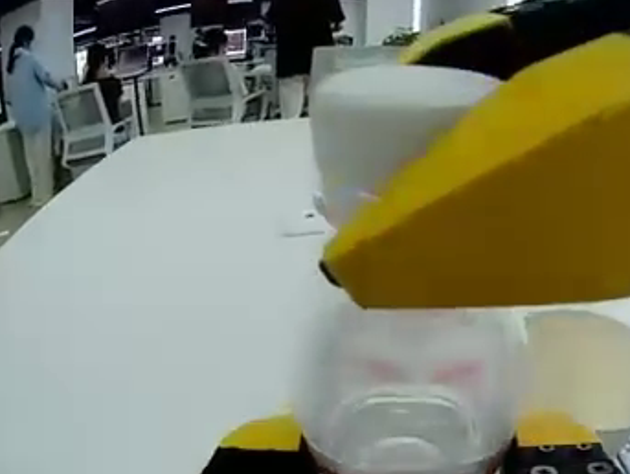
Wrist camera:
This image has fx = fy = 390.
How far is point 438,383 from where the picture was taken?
I'd say 71 millimetres.

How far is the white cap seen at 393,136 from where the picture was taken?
I'd say 50 millimetres.

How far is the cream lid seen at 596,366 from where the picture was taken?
I'd say 117 millimetres.

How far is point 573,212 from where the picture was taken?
I'd say 35 millimetres.

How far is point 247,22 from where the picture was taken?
I'd say 2979 millimetres.

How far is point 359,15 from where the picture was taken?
I'd say 5328 millimetres.

